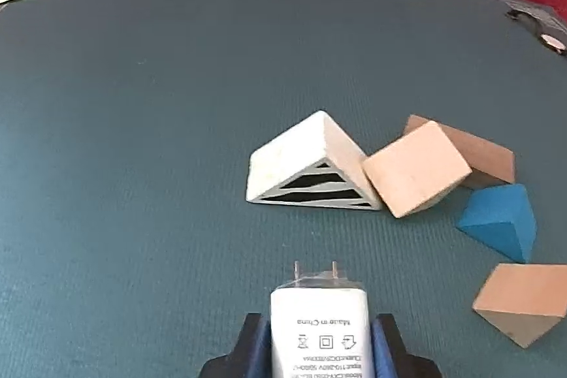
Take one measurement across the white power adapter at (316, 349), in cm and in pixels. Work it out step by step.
True size ≈ 2.8 cm
Edges: (271, 351), (371, 347)
Size in the image = √((371 − 271)² + (351 − 347)²) = 100 px
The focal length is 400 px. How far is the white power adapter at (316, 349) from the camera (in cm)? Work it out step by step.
Distance = focal length × true size / size in the image = 400 × 2.8 / 100 = 11.2 cm
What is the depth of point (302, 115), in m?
0.21
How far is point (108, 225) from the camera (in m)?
0.15
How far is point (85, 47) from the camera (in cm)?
24.0
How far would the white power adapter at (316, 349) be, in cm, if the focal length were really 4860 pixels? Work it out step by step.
Distance = focal length × true size / size in the image = 4860 × 2.8 / 100 = 136.1 cm
